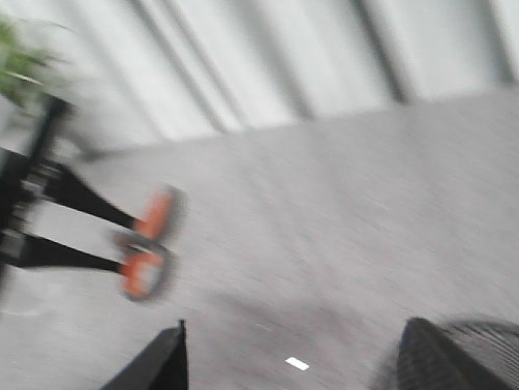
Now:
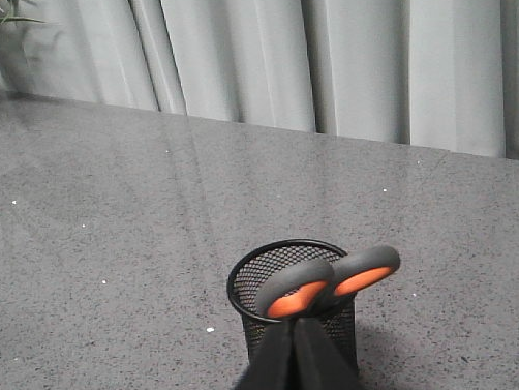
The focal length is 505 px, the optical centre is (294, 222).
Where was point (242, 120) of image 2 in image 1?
[308, 113]
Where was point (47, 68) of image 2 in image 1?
[102, 121]
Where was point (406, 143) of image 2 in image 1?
[516, 78]
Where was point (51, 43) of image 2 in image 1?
[95, 96]
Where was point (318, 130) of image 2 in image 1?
[398, 96]
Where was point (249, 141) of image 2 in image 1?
[323, 139]
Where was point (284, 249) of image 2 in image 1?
hidden
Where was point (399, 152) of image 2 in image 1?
[513, 98]
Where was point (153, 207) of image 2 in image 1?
[240, 255]
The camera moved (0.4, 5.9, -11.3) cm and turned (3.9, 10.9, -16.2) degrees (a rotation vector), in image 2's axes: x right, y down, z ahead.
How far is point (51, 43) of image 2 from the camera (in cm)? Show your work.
In image 1: (95, 96)
Lens distortion: small
Without the rotation = (95, 96) rotated by (-3.9, -10.9, 16.2) degrees = (24, 54)
Disparity in x = 24 - 51 = -27 px
Pixels from centre = 24 - 294 = -270 px
Depth = (focal length * move right - pixels from centre * move ahead) / disparity = (505 * 0.4 - (-270) * (-11.3)) / (-27) = (202 - 3051) / (-27) = -2849 / (-27) = 105.5 cm
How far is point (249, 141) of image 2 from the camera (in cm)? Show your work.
In image 1: (323, 139)
Lens distortion: small
Without the rotation = (323, 139) rotated by (-3.9, -10.9, 16.2) degrees = (245, 171)
Disparity in y = 171 - 141 = 30 px
Pixels from centre = 171 - 222 = -51 px
Depth = (focal length * move down - pixels from centre * move ahead) / disparity = (505 * 5.9 - (-51) * (-11.3)) / 30 = (2979.5 - 576.3) / 30 = 2403.2 / 30 = 80.1 cm
